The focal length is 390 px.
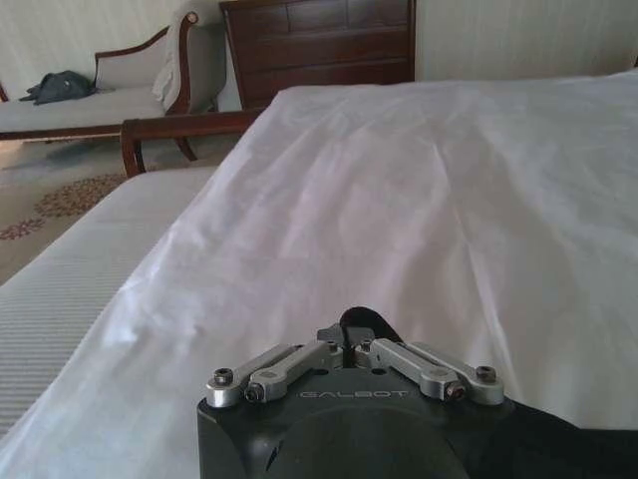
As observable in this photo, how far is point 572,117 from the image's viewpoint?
2.392 feet

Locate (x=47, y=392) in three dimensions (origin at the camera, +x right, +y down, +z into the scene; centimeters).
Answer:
(-24.9, 13.5, 35.4)

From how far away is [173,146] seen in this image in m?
2.807

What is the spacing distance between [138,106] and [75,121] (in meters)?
0.431

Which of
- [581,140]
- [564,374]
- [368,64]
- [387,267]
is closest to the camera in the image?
[564,374]

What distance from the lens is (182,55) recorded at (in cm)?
222.5

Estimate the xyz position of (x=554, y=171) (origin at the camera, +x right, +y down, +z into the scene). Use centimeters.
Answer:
(33.5, -10.5, 55.9)

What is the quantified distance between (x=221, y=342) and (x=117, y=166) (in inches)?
104.83

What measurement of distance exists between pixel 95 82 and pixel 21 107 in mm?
526

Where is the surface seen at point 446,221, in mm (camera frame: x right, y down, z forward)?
(149, -28, 465)

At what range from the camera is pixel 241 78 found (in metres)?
2.514

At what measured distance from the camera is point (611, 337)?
31.0 centimetres

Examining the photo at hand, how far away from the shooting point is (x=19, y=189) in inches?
95.78

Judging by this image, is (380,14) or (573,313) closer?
(573,313)

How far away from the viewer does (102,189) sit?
7.577 ft

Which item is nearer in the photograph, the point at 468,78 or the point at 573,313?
the point at 573,313

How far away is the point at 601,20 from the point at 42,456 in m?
3.422

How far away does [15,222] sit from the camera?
2047 mm

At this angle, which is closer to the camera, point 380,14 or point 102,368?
point 102,368

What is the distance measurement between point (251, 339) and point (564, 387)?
24.6cm

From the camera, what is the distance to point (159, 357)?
0.345 metres

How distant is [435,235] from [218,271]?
0.251 m

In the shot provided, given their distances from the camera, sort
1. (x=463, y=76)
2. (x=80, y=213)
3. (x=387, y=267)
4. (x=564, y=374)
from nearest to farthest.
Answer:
(x=564, y=374) → (x=387, y=267) → (x=80, y=213) → (x=463, y=76)
